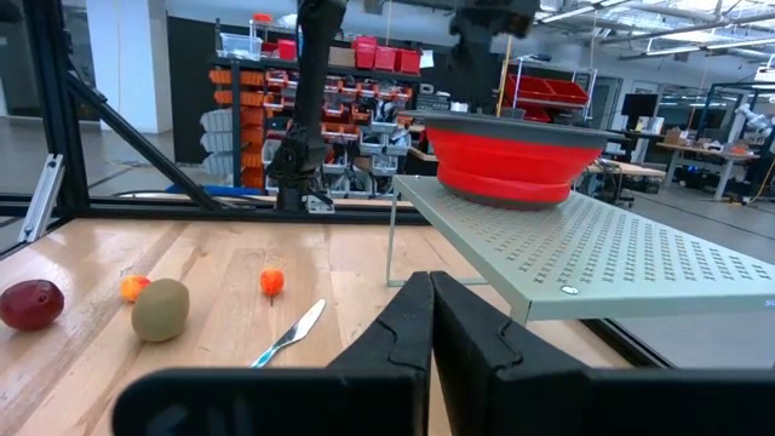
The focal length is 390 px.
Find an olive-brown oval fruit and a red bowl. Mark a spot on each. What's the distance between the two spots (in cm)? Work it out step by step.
Olive-brown oval fruit: at (160, 310), depth ≈ 36.3 cm
Red bowl: at (512, 161), depth ≈ 34.7 cm
Offset in the image plane ≈ 35.3 cm
Depth offset = 36.3 − 34.7 = 1.6 cm
Straight-line distance = √(offset in the image plane² + depth offset²) = √(35.3² + 1.6²) = 35.3 cm
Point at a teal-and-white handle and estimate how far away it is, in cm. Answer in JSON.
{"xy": [268, 356], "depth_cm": 36.5}
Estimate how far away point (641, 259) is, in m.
0.278
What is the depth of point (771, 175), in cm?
528.8
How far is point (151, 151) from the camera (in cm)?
65.8
